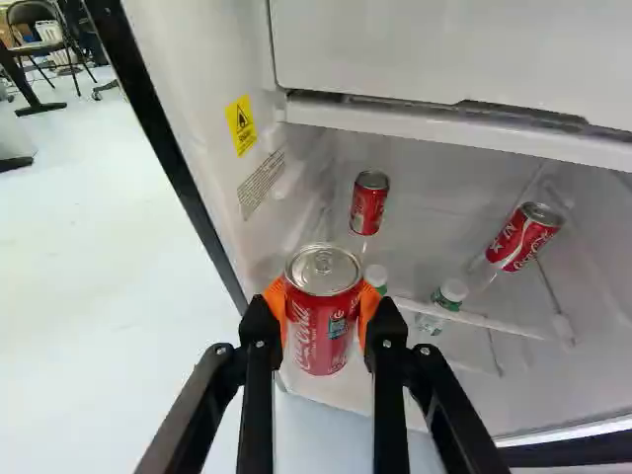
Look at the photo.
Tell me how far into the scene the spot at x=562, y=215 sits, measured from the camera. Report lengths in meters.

0.362

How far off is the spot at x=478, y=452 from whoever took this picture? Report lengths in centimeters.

8.0

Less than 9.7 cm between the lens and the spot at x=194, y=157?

Nope

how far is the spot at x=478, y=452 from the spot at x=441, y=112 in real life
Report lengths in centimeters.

19.1

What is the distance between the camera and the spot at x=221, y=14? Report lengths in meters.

0.122

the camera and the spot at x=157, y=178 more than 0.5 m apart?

Yep

